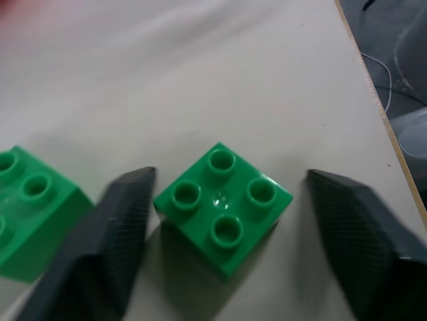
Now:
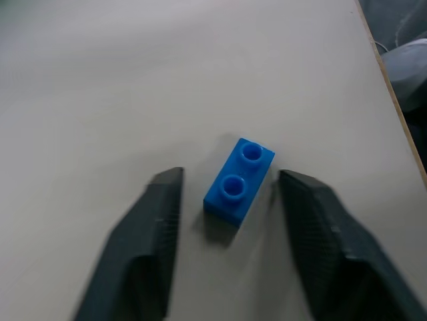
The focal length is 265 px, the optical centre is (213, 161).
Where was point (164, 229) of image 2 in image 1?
on the gripper
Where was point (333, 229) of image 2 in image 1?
on the gripper
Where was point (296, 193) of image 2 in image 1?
on the gripper
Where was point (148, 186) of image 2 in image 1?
on the gripper
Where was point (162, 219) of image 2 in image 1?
on the gripper
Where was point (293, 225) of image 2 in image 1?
on the gripper
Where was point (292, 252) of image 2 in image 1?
on the gripper
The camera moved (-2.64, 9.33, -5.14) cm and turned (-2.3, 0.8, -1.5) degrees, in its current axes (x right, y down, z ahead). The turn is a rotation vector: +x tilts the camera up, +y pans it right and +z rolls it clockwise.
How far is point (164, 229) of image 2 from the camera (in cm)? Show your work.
In image 1: it moves with the camera, so can't triangulate
Depth ≈ 7.0 cm
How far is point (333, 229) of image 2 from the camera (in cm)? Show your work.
In image 1: it moves with the camera, so can't triangulate
Depth ≈ 6.5 cm
